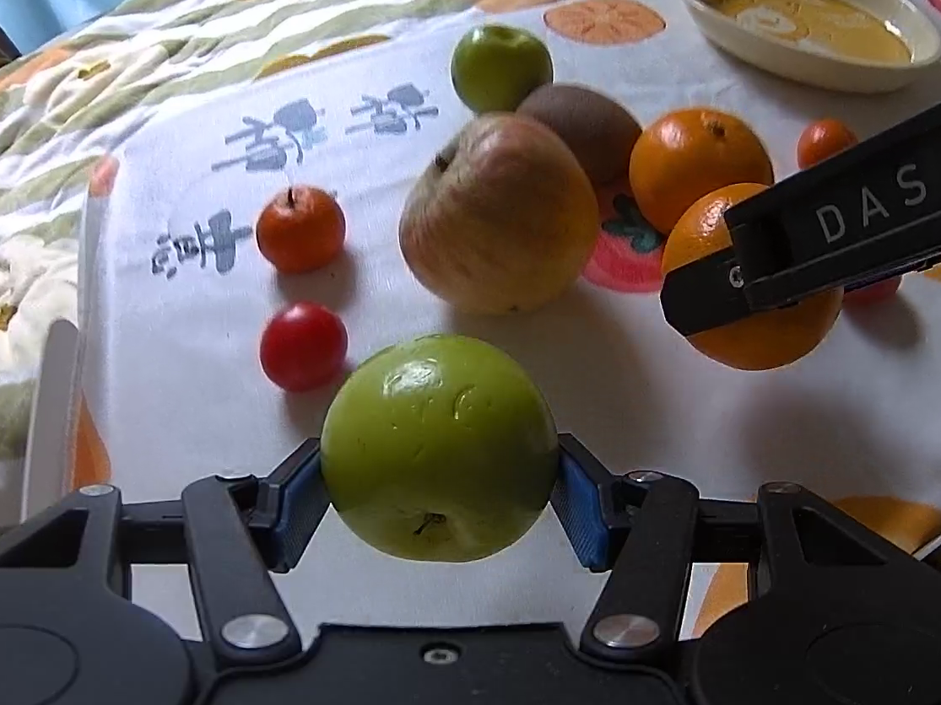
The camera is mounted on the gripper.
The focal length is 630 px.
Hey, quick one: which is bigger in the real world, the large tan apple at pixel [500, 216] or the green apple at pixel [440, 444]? the large tan apple
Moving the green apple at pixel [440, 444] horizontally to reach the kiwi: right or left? right
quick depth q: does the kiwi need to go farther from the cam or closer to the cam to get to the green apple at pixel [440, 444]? closer
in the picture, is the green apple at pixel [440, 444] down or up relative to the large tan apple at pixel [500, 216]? down
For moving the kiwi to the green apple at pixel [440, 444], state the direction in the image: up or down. down
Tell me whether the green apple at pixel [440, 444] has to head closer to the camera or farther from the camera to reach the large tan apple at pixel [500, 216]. farther
